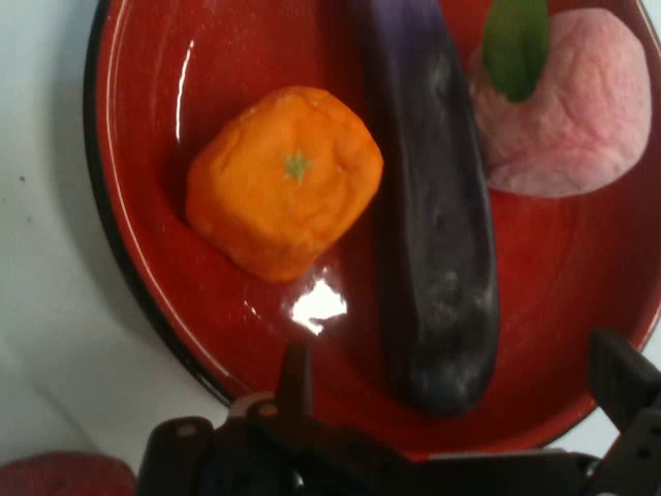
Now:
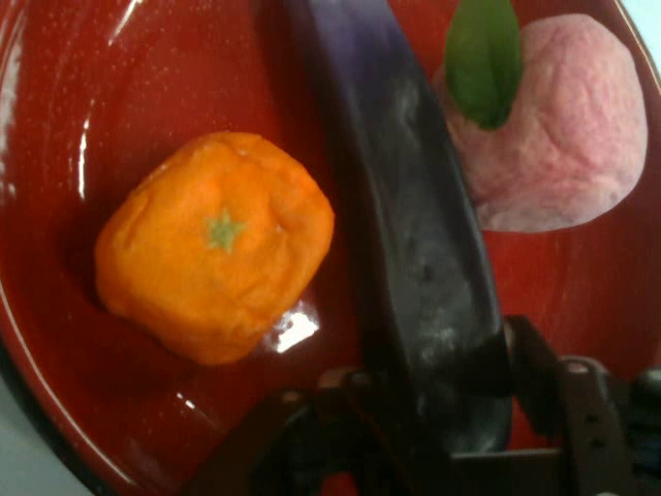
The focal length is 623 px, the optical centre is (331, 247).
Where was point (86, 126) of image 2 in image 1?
[181, 75]
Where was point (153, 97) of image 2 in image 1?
[234, 55]
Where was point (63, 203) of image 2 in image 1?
[161, 138]
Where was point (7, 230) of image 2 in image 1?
[124, 154]
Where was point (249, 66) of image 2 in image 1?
[314, 34]
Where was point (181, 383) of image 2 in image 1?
[247, 294]
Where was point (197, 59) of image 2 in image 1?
[272, 25]
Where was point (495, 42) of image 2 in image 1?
[527, 28]
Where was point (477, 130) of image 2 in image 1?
[506, 102]
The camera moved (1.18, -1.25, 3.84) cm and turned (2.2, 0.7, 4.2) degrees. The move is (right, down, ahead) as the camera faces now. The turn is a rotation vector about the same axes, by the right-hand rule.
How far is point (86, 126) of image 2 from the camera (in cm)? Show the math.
Same point in image 1: (181, 75)
Lens distortion: small
Corrected for the turn = (181, 75) rotated by (-2.2, -0.7, -4.2) degrees = (163, 112)
Disparity in x = 163 - 86 = 77 px
Pixels from centre = 163 - 331 = -168 px
Depth = (focal length · move right - pixels from centre · move ahead) / disparity = (623 · 1.18 - (-168) · 3.84) / 77 = (735.14 - (-645.12)) / 77 = 1380.26 / 77 = 17.9 cm
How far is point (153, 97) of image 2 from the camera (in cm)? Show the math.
Same point in image 1: (234, 55)
Lens distortion: small
Corrected for the turn = (234, 55) rotated by (-2.2, -0.7, -4.2) degrees = (214, 88)
Disparity in x = 214 - 153 = 61 px
Pixels from centre = 214 - 331 = -117 px
Depth = (focal length · move right - pixels from centre · move ahead) / disparity = (623 · 1.18 - (-117) · 3.84) / 61 = (735.14 - (-449.28)) / 61 = 1184.42 / 61 = 19.4 cm
